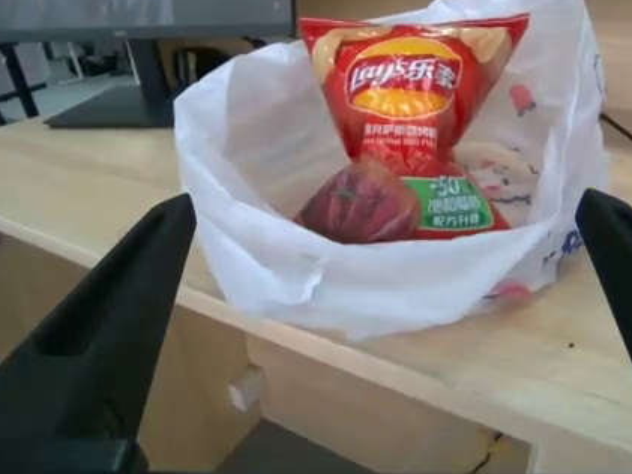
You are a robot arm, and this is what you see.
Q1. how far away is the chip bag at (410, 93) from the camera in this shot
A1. 11.8 in.

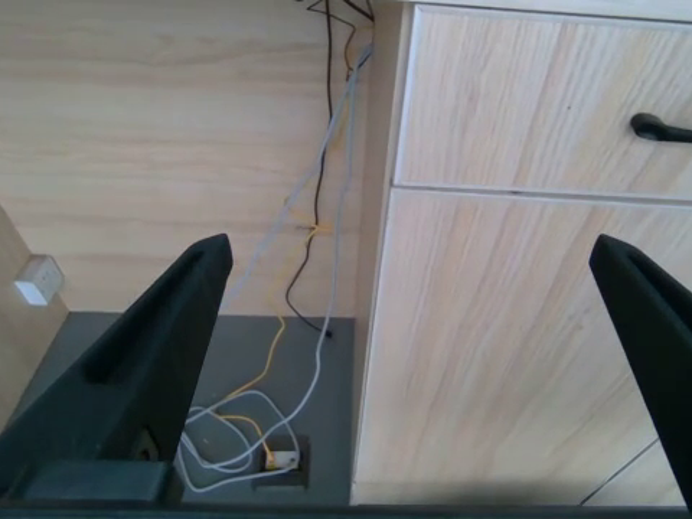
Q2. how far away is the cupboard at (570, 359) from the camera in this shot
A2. 20.4 in.

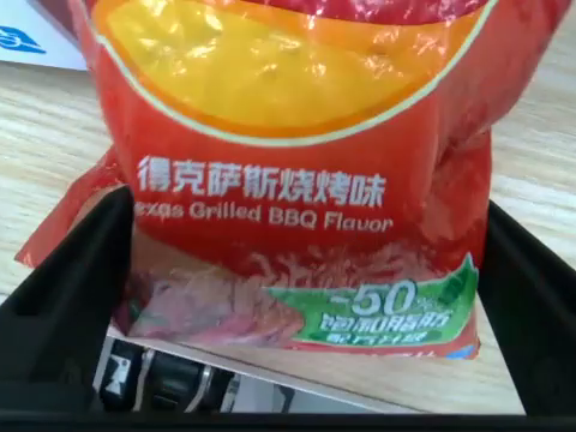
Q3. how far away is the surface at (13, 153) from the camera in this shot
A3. 6.4 in.

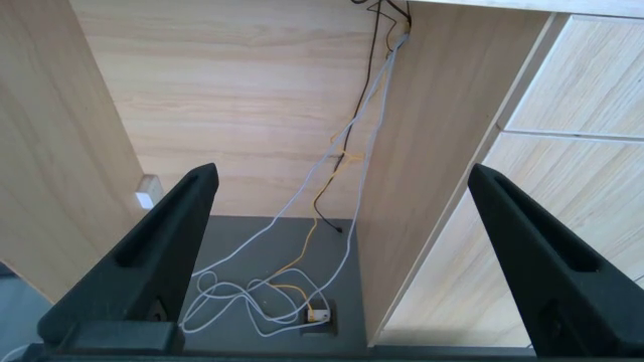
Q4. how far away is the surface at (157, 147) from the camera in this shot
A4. 39.5 in.

